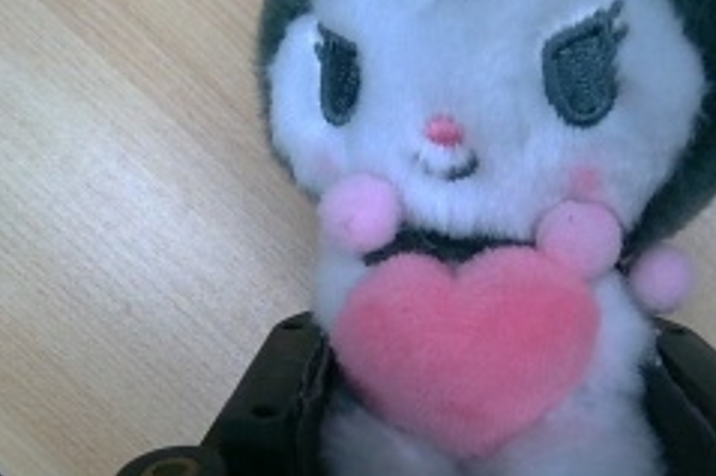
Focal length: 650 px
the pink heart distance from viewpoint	6 cm
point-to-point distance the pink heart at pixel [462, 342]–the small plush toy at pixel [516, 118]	2 cm
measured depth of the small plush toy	6 cm
